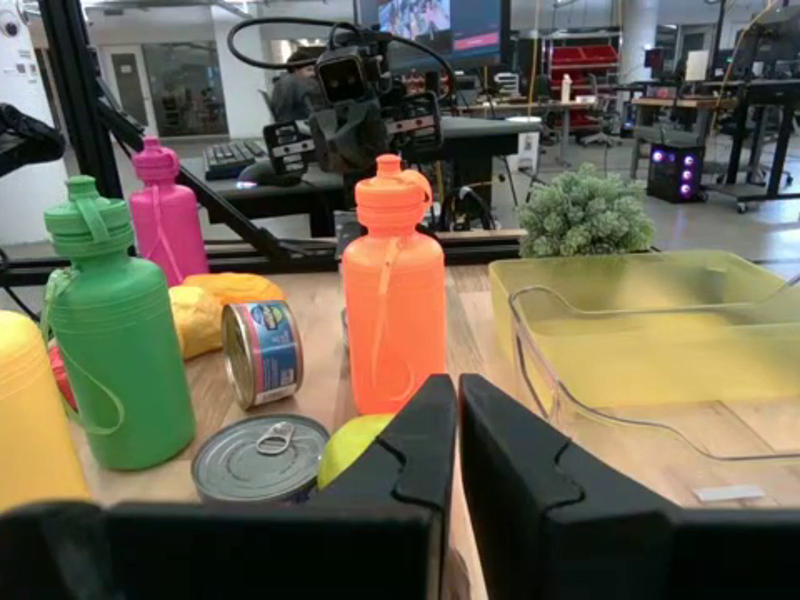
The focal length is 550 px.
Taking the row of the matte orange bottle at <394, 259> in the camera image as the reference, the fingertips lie below it.
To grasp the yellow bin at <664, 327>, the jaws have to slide right.
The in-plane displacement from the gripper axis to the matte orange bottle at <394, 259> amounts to 17mm left and 38mm down.
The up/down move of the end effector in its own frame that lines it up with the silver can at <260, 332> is 109mm down.
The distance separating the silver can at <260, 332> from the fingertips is 324mm.
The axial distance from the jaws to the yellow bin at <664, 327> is 270mm.
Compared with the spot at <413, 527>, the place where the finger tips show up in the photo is higher.
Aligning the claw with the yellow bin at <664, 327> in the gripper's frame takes 180mm right and 100mm down.
